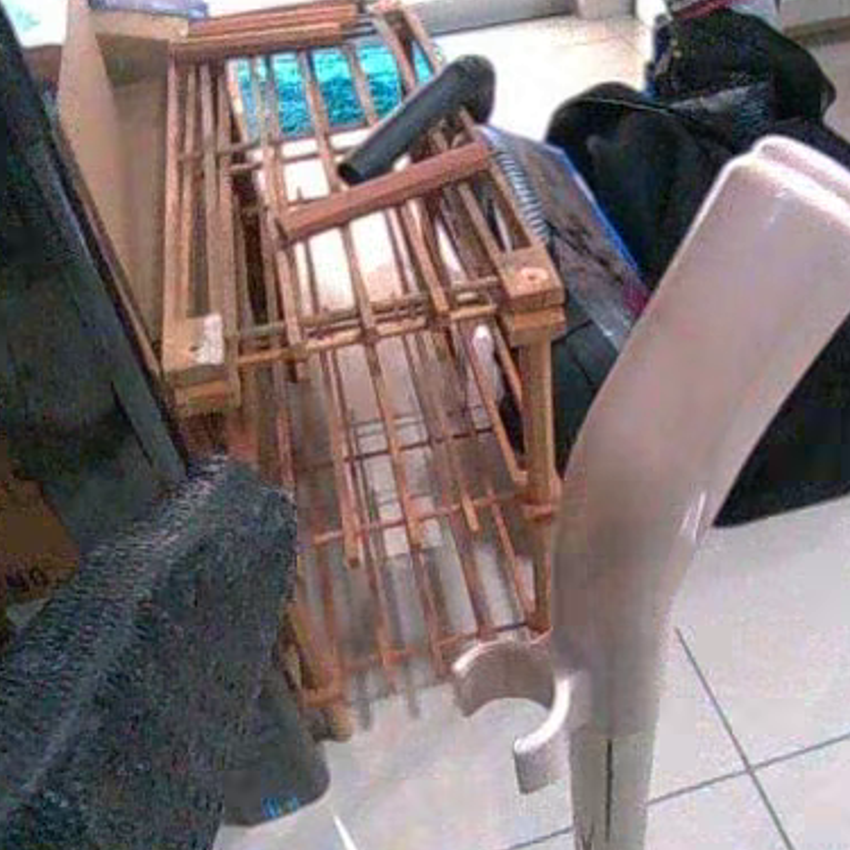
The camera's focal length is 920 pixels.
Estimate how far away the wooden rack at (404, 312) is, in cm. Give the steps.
Physical size ≈ 25.1 cm
Opposite edges: (179, 413), (542, 252)
Size in pixels = sqrt((542 - 179)^2 + (413 - 252)^2) = 397 px
Depth = focal length * physical size / size in pixels = 920 * 25.1 / 397 = 58.2 cm
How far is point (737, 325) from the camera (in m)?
0.096
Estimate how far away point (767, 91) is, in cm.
121.6
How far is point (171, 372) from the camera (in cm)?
53.0
